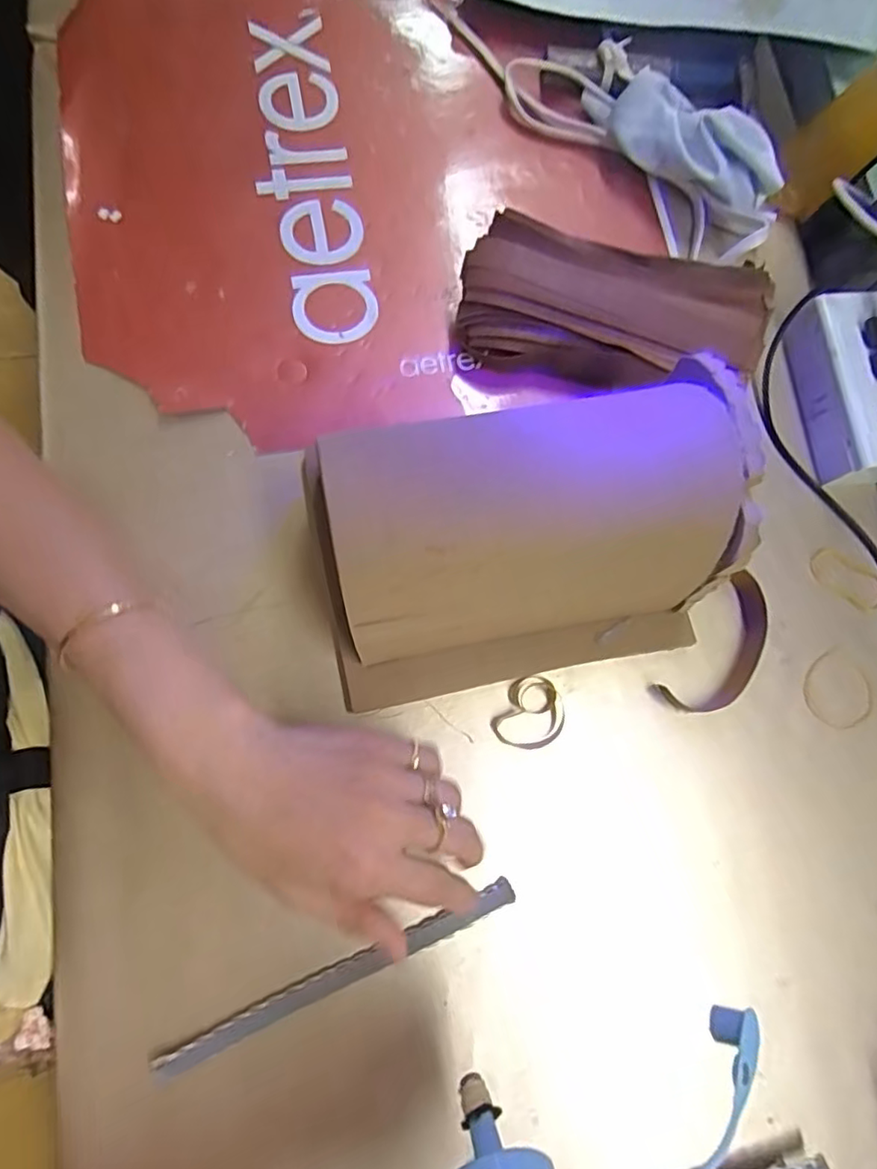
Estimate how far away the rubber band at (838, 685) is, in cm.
36.7
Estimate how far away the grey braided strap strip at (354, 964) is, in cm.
30.5
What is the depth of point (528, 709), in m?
0.341
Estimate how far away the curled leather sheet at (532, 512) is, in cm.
30.6
